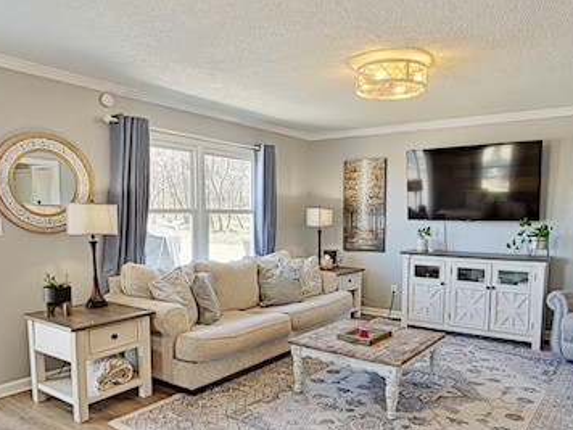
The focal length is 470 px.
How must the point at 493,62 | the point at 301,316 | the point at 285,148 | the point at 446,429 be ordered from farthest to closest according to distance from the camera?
the point at 285,148
the point at 301,316
the point at 493,62
the point at 446,429

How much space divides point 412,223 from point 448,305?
3.86ft

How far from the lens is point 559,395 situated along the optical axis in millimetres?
3227

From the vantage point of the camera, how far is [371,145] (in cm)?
602

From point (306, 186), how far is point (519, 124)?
9.10 feet

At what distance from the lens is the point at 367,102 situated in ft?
15.0

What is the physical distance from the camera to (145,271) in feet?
12.9

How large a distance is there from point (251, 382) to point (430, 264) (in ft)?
8.19

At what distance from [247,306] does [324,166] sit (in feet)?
8.79

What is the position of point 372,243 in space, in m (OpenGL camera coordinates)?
(1.14, -0.40, -6.05)

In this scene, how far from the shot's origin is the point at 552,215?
477 centimetres

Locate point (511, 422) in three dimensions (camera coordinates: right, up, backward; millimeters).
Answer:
(1441, -1332, -2814)

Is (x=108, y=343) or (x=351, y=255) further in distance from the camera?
(x=351, y=255)

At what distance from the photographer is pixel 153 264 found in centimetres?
469

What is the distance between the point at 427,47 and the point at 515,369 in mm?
2709

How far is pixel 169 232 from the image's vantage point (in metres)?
4.84

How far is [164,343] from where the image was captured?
3480 mm

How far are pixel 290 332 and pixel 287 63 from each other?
7.35 feet

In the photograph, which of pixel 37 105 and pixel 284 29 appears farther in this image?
pixel 37 105

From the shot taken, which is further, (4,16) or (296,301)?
(296,301)

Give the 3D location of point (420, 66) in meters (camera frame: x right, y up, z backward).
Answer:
(0.93, 1.00, -3.25)

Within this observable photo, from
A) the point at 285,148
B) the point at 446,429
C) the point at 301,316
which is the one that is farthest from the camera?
the point at 285,148

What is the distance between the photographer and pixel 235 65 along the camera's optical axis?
11.6 ft
